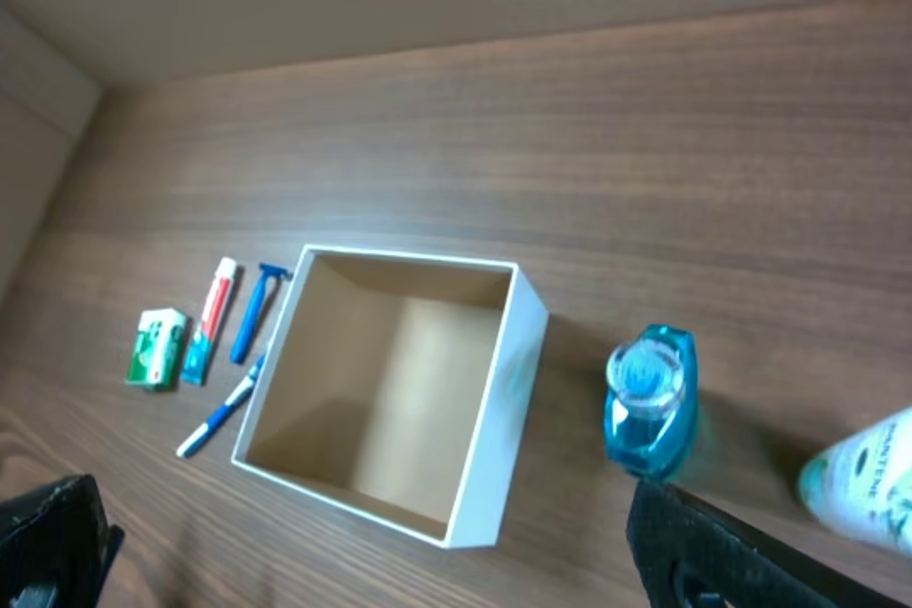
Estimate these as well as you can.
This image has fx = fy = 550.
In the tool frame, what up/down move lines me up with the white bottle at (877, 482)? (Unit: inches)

3.3 inches down

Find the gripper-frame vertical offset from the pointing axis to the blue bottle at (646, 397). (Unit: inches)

2.6 inches down

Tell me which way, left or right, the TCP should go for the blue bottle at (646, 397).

Right

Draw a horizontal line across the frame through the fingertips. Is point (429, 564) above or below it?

Below

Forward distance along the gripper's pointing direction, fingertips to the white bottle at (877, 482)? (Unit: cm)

9.8 centimeters

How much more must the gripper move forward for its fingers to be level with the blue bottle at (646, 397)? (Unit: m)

0.130 meters

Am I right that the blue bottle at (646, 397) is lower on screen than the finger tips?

No

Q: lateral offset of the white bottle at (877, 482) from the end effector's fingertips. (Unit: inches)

7.8 inches right

